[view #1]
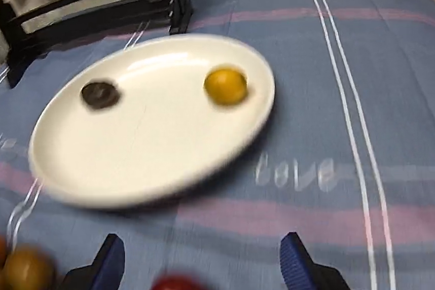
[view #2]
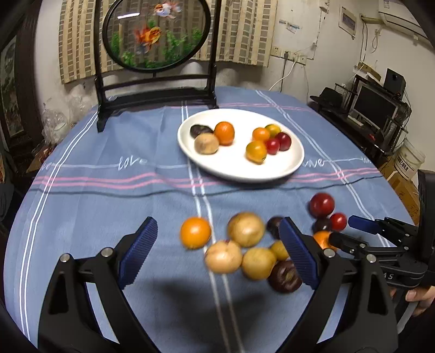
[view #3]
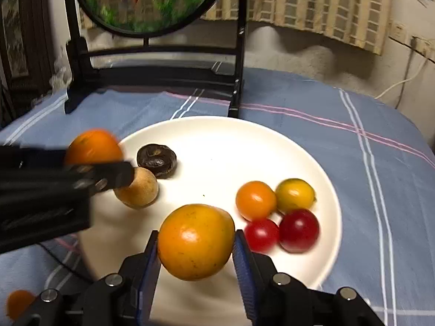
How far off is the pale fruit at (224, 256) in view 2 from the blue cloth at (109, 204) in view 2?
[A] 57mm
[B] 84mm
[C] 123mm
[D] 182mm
D

